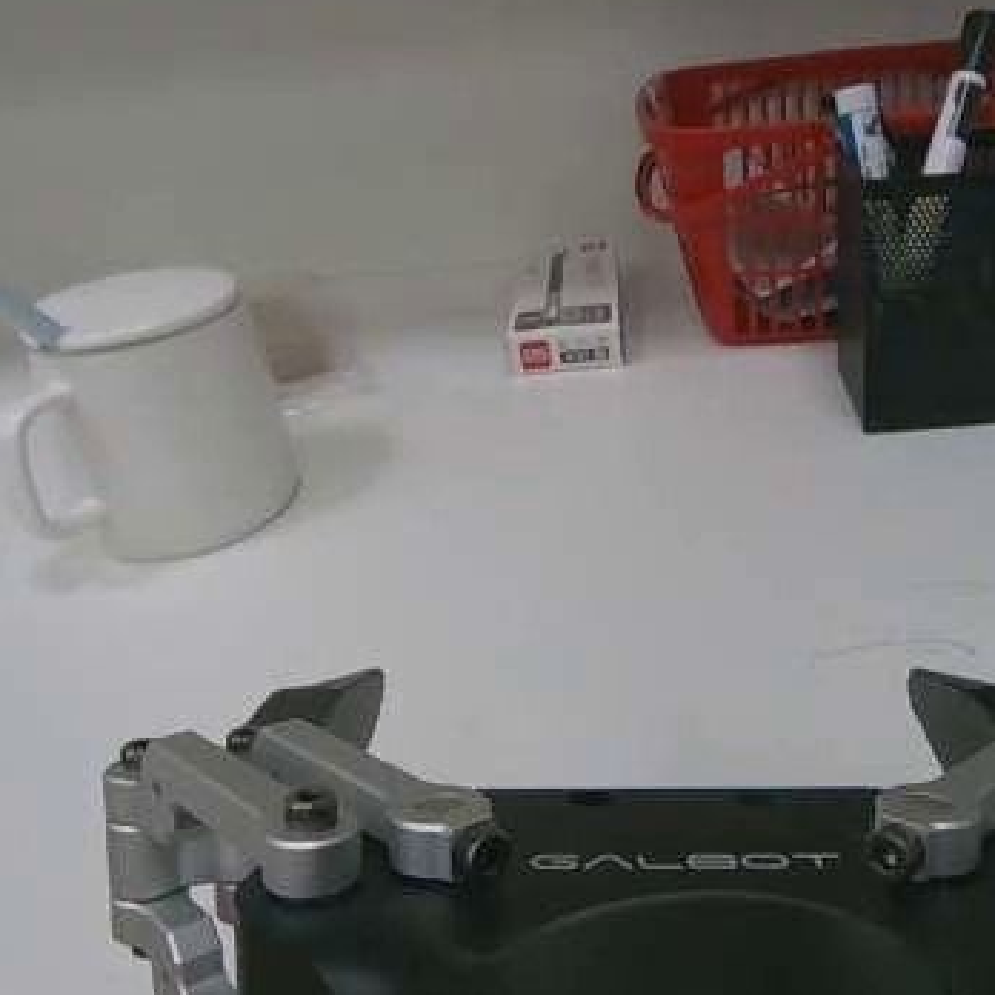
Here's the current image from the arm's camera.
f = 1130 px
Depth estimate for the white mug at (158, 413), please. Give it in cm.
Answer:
42.7 centimeters
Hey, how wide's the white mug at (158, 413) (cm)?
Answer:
10.4 centimeters
